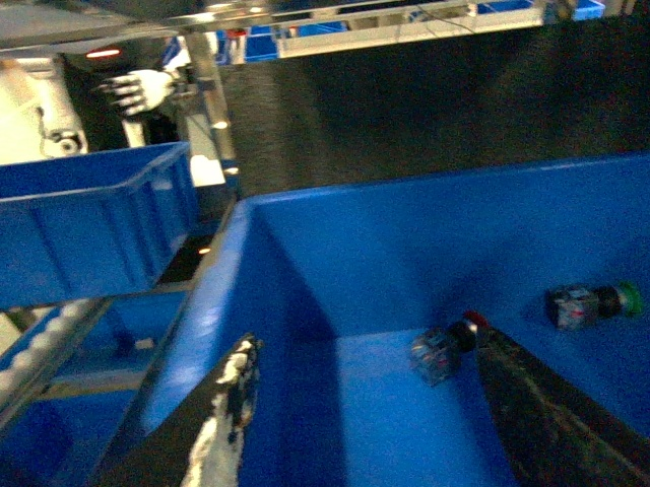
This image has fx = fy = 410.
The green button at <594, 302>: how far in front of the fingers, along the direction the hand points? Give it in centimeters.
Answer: I'd say 23.8 cm.
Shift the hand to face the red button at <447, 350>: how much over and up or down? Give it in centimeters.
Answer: 9.3 cm to the right and 19.0 cm down should do it.
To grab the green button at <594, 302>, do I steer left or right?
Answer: Right!
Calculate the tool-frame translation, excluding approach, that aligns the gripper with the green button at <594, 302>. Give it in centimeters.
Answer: Aligning the claw with the green button at <594, 302> in the gripper's frame takes 24.5 cm to the right and 17.4 cm down.
